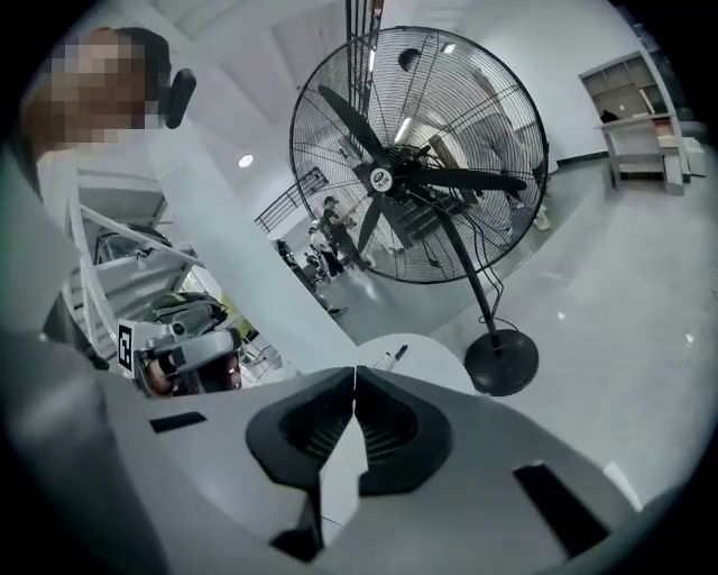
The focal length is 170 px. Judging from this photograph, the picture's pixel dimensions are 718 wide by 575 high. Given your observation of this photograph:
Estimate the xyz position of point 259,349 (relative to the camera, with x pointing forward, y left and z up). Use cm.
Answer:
(280.2, 192.0, -127.0)

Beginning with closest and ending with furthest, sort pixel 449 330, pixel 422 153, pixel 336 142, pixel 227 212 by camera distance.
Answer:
pixel 422 153, pixel 336 142, pixel 227 212, pixel 449 330

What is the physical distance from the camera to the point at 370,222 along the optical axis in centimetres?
57.7

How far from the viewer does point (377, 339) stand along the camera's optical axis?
0.524m

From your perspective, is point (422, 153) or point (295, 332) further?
point (295, 332)

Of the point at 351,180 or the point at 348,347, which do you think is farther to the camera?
the point at 348,347

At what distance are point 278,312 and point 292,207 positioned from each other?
5552 mm

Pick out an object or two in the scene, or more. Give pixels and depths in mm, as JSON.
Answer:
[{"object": "table", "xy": [433, 353], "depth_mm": 348}, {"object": "pens", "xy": [392, 357], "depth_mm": 410}]

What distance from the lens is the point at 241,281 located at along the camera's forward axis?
0.614m

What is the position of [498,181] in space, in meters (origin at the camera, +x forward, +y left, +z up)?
(0.289, -0.316, 0.233)

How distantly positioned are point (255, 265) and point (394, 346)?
618 millimetres

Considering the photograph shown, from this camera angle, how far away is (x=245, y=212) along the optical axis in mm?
700

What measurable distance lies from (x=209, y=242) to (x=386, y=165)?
28.95 inches

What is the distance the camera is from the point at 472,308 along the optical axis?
2.795ft

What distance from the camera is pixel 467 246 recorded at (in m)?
0.504

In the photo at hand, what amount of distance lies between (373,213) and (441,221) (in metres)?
0.228

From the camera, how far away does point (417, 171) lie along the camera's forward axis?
0.384 metres

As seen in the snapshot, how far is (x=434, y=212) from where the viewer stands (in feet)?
1.604
